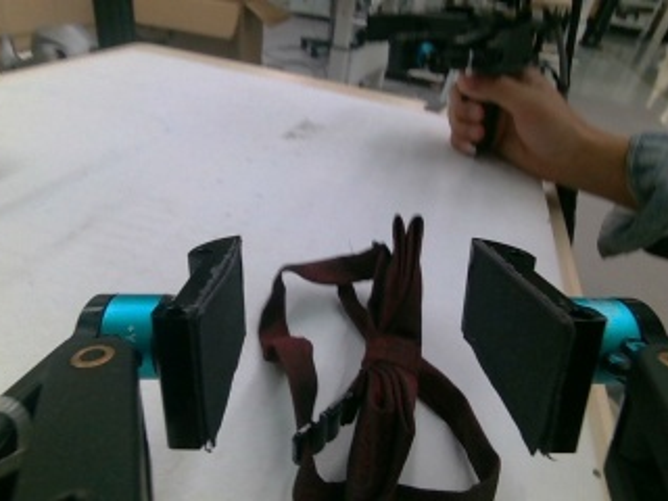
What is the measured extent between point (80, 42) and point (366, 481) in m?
2.471

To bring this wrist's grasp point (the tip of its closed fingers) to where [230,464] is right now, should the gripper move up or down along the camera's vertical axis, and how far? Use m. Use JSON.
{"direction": "down", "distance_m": 0.064}

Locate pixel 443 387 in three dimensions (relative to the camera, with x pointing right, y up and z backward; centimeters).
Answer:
(4.3, -5.4, -18.1)

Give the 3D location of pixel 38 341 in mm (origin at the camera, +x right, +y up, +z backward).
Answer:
(-120, -37, -177)

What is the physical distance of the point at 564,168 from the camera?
0.370m

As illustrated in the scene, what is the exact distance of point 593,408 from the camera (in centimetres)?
19.5

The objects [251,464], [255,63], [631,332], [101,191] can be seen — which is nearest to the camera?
[631,332]

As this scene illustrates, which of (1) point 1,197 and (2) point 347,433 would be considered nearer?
(2) point 347,433

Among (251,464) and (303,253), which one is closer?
(251,464)

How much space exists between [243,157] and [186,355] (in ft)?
0.952

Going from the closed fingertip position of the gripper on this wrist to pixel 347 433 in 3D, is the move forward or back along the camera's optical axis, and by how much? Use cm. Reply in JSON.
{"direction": "forward", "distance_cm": 5.0}

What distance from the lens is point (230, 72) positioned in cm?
53.1

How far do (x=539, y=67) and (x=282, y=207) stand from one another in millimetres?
240

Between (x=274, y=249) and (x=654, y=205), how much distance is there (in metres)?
0.285

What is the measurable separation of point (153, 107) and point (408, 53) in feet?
0.767

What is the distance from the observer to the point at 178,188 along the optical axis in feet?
0.956

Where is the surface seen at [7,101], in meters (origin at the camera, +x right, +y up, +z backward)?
(-0.278, 0.127, -0.369)

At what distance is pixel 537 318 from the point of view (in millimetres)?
79

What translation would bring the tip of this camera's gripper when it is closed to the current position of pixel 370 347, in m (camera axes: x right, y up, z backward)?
(0.009, -0.028, -0.053)

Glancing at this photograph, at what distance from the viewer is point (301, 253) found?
0.254 meters

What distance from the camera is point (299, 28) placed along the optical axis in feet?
13.855

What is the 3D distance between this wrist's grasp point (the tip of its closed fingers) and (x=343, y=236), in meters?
0.160

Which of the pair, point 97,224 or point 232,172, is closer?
point 97,224

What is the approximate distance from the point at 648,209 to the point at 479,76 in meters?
0.162

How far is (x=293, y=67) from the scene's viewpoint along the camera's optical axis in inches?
121.38

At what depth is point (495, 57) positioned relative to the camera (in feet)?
1.078

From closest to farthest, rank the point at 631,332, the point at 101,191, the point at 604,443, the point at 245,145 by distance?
the point at 631,332, the point at 604,443, the point at 101,191, the point at 245,145
